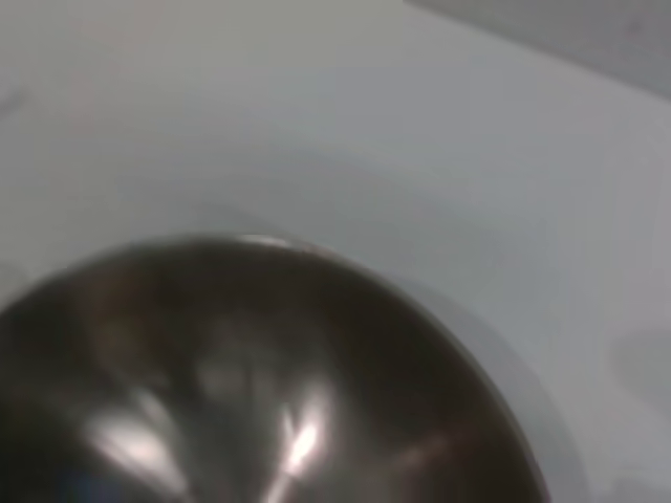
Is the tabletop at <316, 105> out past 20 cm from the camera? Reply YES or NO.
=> YES
